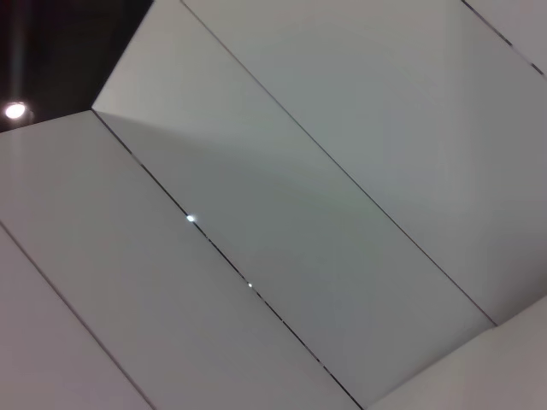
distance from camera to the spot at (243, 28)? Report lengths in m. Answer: 1.21 m.
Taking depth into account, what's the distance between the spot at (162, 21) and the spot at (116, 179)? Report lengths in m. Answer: 0.42 m.
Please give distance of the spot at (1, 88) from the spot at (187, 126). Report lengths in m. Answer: 2.05 m.
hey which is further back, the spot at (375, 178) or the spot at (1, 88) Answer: The spot at (1, 88).
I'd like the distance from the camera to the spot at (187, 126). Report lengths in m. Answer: 1.34 m.
